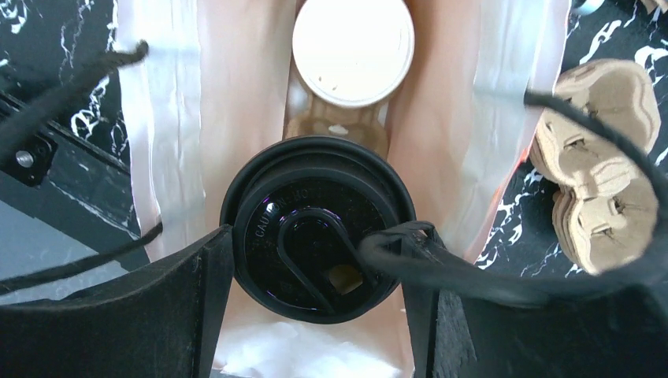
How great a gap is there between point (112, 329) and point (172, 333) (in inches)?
1.04

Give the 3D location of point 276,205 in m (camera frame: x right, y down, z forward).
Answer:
(-0.023, 0.005, 0.137)

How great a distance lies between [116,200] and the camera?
0.430m

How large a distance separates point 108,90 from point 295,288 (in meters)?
0.378

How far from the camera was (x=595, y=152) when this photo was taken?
0.335 meters

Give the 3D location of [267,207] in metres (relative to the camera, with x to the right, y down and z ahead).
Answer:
(-0.027, 0.006, 0.138)

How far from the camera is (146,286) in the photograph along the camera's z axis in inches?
3.13

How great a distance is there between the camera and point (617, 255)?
35.3 centimetres

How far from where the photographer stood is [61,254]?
0.457m

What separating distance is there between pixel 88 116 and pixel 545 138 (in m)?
0.496

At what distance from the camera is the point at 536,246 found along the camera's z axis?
0.416 m

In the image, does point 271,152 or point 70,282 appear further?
point 70,282

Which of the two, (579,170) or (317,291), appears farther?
(579,170)

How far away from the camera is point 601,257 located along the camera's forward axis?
0.357m

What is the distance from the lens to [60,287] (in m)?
0.469

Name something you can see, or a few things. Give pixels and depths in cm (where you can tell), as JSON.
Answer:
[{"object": "white lid", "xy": [353, 49]}, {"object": "black lid", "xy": [317, 228], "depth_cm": 14.1}]

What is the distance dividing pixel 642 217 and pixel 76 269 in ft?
2.237

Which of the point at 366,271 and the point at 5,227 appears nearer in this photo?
the point at 366,271
